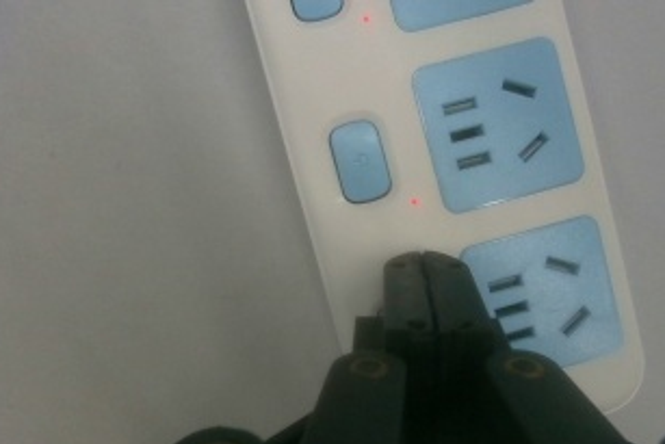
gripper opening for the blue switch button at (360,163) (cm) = 1.1
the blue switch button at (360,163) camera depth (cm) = 10.6
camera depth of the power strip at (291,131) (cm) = 10.6
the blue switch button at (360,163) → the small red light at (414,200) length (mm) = 15
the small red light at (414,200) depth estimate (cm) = 10.8
